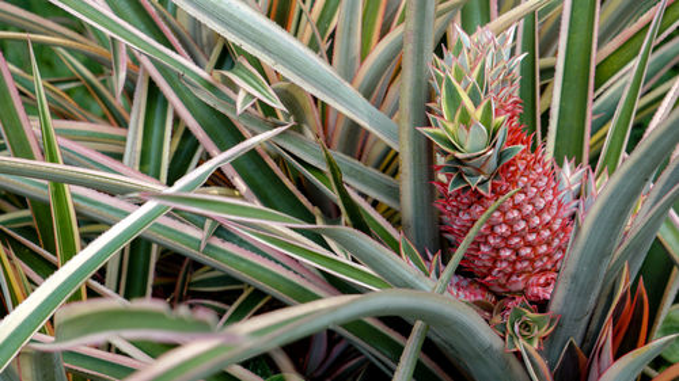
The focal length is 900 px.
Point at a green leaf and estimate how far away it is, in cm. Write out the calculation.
Location: (56, 190)
Endpoints: (31, 46), (78, 298)
Span in the image = sqrt((78 - 31)**2 + (298 - 46)**2) = 256 px
True span ~ 21.8 cm
Distance = focal length * true span / span in the image = 900 * 21.8 / 256 = 76.6 cm
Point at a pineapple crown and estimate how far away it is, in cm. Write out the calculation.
Location: (474, 107)
Endpoints: (466, 186), (481, 29)
Span in the image = sqrt((481 - 466)**2 + (186 - 29)**2) = 158 px
True span ~ 11.5 cm
Distance = focal length * true span / span in the image = 900 * 11.5 / 158 = 65.5 cm
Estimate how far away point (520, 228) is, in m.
0.689
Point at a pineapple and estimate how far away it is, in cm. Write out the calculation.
Location: (494, 171)
Endpoints: (459, 30), (530, 298)
Span in the image = sqrt((530 - 459)**2 + (298 - 30)**2) = 277 px
True span ~ 21.1 cm
Distance = focal length * true span / span in the image = 900 * 21.1 / 277 = 68.6 cm
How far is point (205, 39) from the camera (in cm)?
96.3
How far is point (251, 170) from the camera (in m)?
0.827
